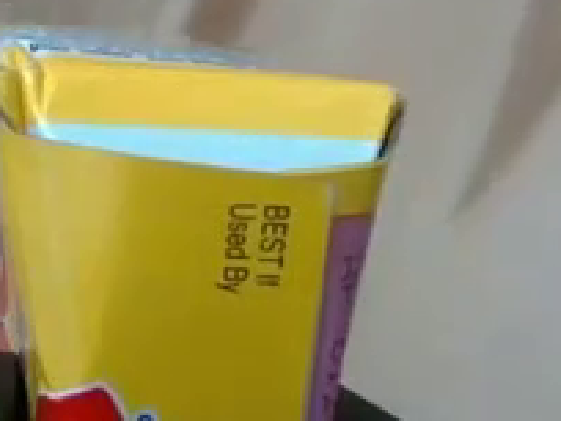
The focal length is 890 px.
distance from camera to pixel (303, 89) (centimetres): 7.7
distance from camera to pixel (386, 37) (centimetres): 28.8
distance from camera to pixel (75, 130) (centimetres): 7.3
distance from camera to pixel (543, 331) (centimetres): 31.3
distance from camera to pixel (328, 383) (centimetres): 7.9
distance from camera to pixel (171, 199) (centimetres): 7.2
